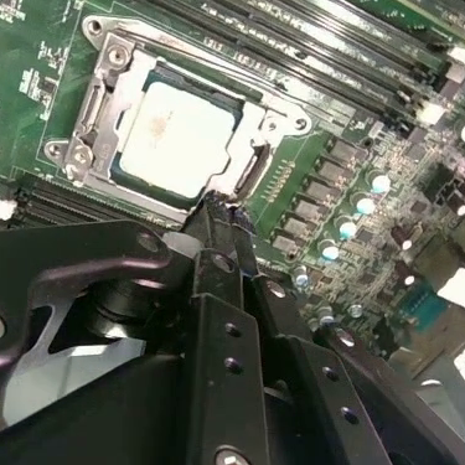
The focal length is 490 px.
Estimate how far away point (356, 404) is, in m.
0.087
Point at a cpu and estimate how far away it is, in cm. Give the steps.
Position in the image: (175, 134)
Endpoints: (122, 121), (225, 163)
Apparent size = √((225 - 122)² + (163 - 121)²) = 111 px
True size ≈ 4.8 cm
Depth = focal length · true size / apparent size = 490 · 4.8 / 111 = 21.2 cm
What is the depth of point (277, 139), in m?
0.212
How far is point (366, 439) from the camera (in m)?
0.078
